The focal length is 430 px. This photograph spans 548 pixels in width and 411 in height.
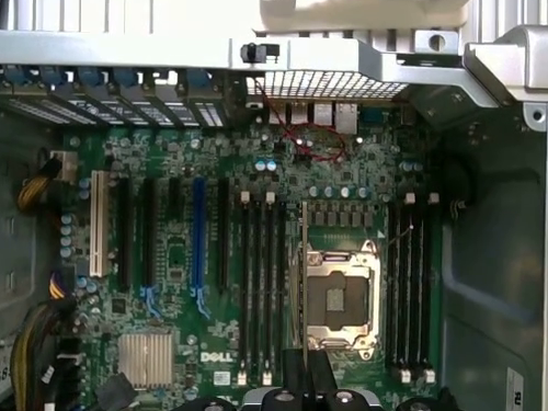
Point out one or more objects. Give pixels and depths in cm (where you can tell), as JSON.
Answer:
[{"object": "ram", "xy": [304, 262]}, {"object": "CPU socket", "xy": [338, 300], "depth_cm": 36.8}]

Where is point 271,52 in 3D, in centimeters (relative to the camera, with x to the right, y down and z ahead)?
(-0.1, -7.7, 21.6)

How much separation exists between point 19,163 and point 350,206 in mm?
259

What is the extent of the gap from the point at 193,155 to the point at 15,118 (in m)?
0.132

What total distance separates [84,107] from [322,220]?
20.2 centimetres

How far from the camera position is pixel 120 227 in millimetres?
358

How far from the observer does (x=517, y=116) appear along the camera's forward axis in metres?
0.231

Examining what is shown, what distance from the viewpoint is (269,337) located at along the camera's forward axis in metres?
0.365

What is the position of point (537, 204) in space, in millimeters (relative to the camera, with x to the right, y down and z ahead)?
(146, -1, 237)

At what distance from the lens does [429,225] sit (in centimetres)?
37.0

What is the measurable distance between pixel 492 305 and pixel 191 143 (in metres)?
0.260

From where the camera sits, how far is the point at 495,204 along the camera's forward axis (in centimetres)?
29.2

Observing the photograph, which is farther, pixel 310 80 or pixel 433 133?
pixel 433 133

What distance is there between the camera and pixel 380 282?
1.214ft

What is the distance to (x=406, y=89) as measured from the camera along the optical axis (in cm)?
30.5

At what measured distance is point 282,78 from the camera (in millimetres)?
290

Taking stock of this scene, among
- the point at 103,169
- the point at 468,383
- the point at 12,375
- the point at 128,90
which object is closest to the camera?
the point at 128,90

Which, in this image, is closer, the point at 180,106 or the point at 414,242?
the point at 180,106
